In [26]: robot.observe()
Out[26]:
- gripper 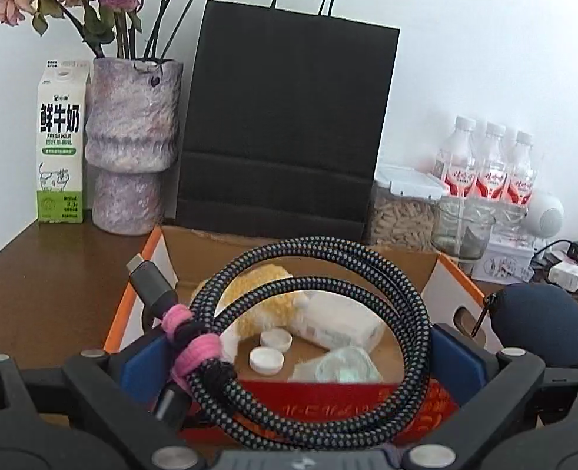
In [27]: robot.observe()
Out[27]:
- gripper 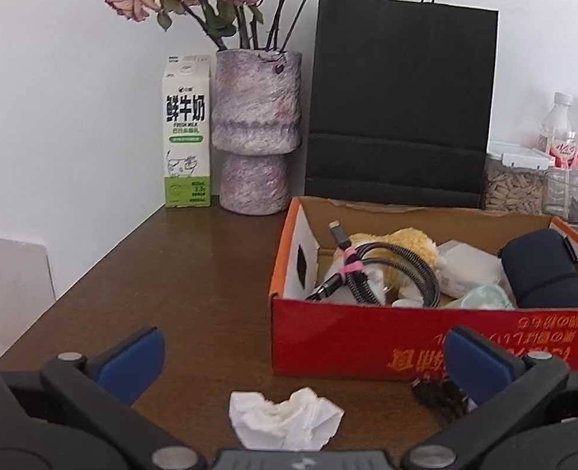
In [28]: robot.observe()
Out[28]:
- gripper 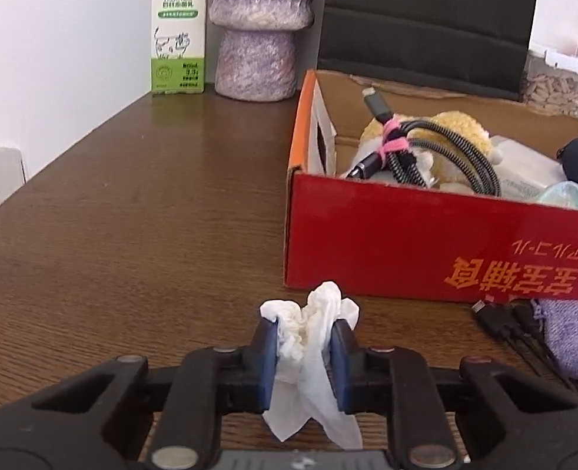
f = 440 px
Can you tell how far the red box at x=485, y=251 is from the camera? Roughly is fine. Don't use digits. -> Eight inches.
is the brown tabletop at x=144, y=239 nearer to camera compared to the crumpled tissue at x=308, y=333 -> No.
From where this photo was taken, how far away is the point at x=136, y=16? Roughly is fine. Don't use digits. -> Twenty-three inches.
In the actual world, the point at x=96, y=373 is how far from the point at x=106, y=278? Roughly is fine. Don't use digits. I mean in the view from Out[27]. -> Fifteen inches.
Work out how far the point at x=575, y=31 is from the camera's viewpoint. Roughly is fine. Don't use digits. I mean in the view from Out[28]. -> Twenty inches.
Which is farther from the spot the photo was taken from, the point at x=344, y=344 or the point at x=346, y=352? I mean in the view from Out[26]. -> The point at x=344, y=344.
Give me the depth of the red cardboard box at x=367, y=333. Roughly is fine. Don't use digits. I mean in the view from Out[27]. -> Twelve inches.
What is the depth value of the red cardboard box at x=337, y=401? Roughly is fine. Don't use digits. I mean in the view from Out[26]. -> Eleven inches.
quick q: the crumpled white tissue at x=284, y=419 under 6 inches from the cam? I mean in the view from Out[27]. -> No.
